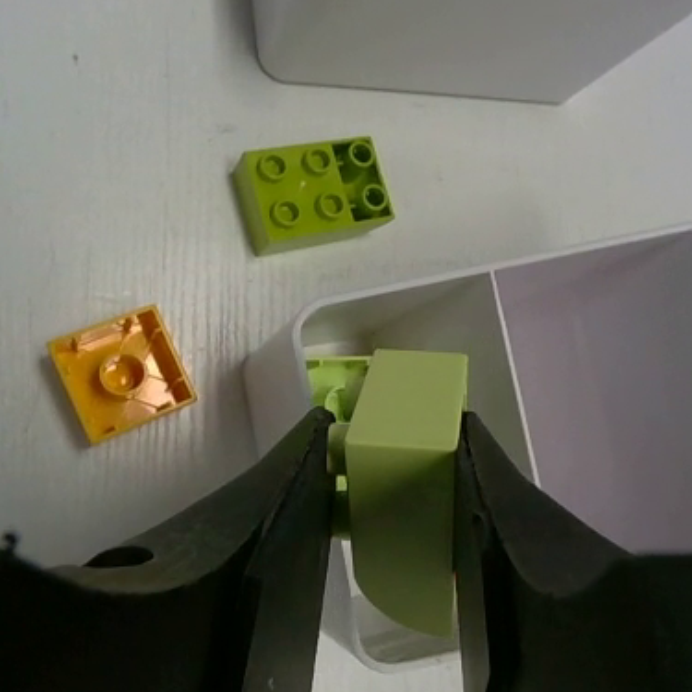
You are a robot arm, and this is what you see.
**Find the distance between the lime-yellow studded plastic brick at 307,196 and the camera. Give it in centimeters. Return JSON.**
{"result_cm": 24.6}

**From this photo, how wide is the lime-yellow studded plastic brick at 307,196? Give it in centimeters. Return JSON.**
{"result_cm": 3.4}

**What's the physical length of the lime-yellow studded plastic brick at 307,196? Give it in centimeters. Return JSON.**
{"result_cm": 5.1}

